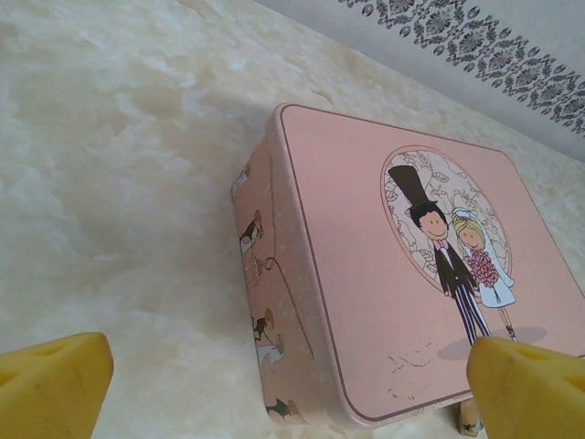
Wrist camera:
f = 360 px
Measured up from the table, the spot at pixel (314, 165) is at 9 centimeters.
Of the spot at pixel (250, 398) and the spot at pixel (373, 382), the spot at pixel (250, 398) is lower.
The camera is 22 centimeters above the table.
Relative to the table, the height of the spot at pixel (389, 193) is 9 centimeters.
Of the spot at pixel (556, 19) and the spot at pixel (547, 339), the spot at pixel (556, 19) is higher.
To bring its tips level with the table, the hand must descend 13 centimeters.
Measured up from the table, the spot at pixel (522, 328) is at 9 centimeters.
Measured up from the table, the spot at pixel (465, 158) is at 9 centimeters.
